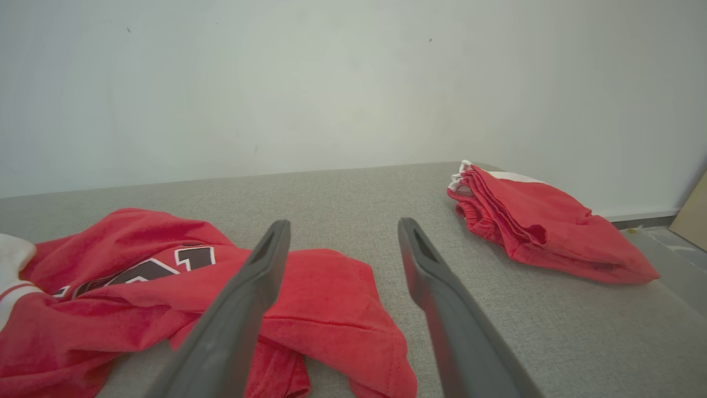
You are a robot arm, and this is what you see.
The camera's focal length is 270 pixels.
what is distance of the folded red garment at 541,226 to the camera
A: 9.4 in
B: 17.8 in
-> A: 9.4 in
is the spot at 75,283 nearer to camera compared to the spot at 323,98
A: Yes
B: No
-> A: Yes
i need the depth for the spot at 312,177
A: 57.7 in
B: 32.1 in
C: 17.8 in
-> C: 17.8 in
